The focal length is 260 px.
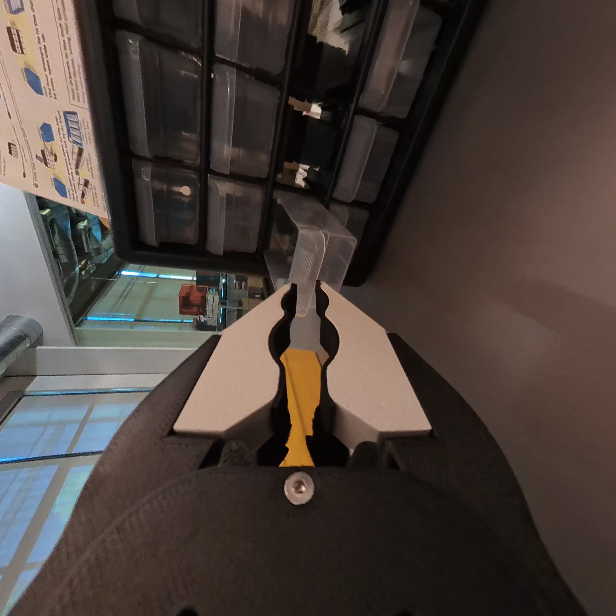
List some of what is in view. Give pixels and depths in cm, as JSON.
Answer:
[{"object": "black cabinet", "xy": [233, 140], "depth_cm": 16.6}]

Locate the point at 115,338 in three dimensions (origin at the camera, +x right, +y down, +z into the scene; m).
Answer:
(-2.367, 0.376, 3.175)

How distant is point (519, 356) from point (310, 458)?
7.58 inches

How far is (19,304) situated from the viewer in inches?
100.74

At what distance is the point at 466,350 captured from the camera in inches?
6.06

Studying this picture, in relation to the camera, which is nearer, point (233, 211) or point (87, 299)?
point (233, 211)

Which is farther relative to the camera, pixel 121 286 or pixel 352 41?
pixel 121 286

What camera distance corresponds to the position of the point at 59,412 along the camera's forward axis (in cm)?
270.2

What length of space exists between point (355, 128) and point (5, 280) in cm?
362.8

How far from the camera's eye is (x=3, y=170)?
0.419m

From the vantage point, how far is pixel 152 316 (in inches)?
167.87

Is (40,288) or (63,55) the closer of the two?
(63,55)

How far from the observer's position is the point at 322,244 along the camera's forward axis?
144mm

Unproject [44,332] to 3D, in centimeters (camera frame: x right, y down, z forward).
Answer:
(-283.0, 26.4, 277.5)

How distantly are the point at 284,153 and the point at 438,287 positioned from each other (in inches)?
5.59

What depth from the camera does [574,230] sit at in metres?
0.110

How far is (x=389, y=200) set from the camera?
0.677ft

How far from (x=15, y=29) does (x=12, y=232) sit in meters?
2.922
